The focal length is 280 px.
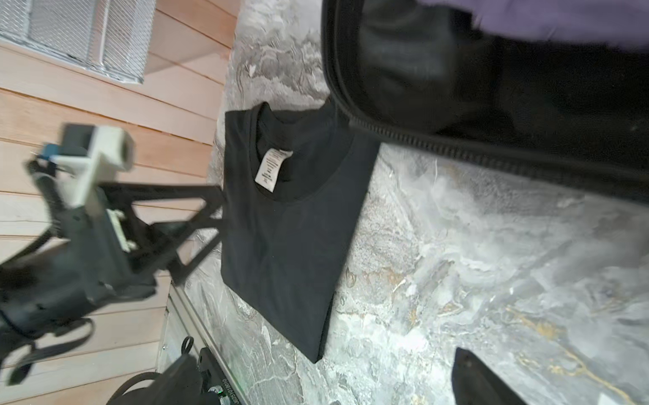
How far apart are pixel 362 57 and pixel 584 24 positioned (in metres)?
0.086

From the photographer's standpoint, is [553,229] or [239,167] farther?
[239,167]

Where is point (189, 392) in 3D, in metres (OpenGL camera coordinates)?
(-0.042, -0.055, -0.086)

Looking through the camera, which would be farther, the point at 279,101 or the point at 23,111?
the point at 23,111

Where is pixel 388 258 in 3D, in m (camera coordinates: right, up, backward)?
(0.052, -0.044, -0.234)

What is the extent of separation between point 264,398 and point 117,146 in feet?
0.979

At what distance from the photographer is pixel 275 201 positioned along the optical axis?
319mm

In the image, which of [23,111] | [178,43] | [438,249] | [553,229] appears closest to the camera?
[553,229]

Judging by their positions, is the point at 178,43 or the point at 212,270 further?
the point at 178,43

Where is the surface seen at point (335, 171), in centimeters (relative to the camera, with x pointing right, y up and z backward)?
(0.9, 2.7, -26.3)

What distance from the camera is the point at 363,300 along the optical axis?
24.7 centimetres

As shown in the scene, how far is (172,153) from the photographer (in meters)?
0.549

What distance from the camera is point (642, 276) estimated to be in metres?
0.134

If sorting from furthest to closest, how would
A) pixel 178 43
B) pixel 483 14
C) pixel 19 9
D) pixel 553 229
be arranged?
pixel 178 43
pixel 19 9
pixel 553 229
pixel 483 14

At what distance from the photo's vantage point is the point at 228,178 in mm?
393

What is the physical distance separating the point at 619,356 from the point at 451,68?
0.152 m

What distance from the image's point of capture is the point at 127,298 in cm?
19.8

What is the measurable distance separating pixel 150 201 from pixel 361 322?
0.189 meters

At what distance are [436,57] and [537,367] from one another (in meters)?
0.165

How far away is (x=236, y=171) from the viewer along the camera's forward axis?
1.266 feet

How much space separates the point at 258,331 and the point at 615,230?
1.127ft

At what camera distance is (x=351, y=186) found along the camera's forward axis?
253 millimetres

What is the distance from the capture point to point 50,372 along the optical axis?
511mm
